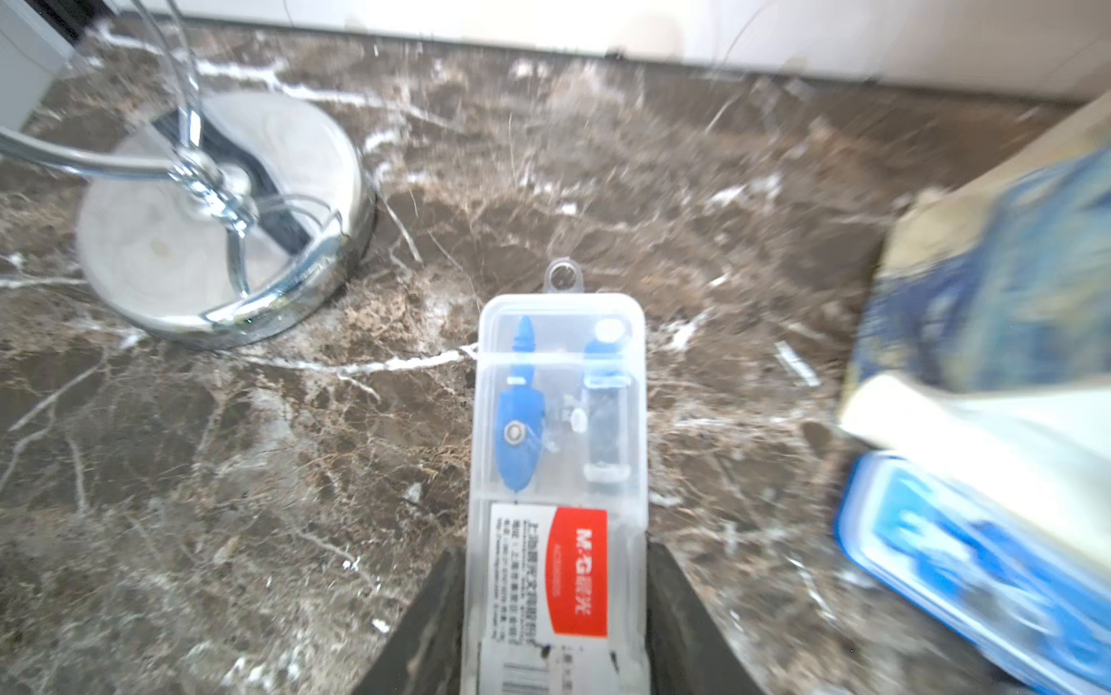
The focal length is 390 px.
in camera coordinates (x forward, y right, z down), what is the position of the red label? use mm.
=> 82, 5, 44
